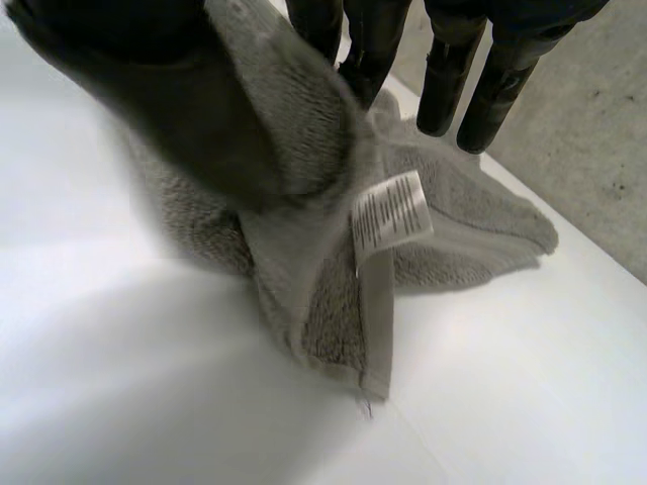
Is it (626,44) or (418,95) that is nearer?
(626,44)

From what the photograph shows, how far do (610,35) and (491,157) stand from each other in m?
0.214

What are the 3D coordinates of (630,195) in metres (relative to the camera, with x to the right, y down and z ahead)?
(0.423, -0.060, 0.537)

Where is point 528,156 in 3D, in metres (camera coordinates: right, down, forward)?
(0.325, -0.130, 0.618)

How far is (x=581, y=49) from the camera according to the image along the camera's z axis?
1.814 ft

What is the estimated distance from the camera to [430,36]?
69.8 centimetres

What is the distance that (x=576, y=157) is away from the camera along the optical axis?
22.61 inches

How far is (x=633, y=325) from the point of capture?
0.420 m

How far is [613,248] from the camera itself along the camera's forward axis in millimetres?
558

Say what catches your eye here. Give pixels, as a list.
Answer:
- white label (393, 212)
- towel (324, 304)

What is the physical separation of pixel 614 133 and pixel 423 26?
36.1cm

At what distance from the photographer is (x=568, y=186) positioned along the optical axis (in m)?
0.586

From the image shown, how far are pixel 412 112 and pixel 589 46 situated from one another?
253 millimetres

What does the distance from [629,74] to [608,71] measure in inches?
0.97

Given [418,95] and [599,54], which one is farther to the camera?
[418,95]

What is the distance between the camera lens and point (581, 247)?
526 mm

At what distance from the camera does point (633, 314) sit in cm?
44.0
